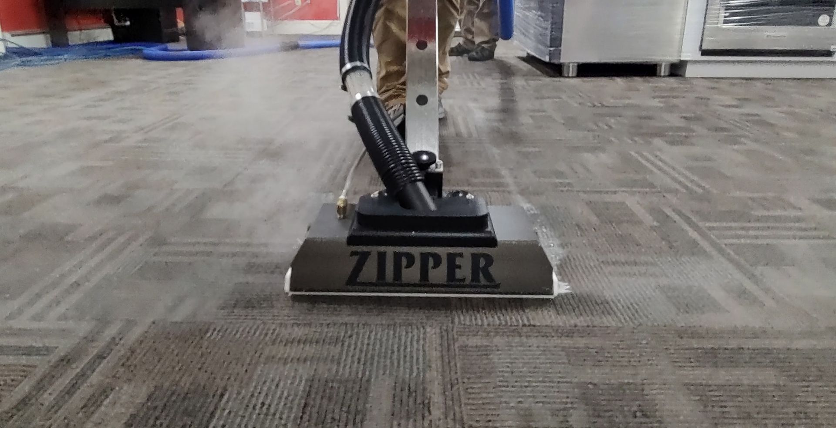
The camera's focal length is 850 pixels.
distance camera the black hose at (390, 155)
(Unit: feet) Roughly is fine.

4 ft or so.

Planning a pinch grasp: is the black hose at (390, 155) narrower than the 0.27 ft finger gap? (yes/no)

Yes

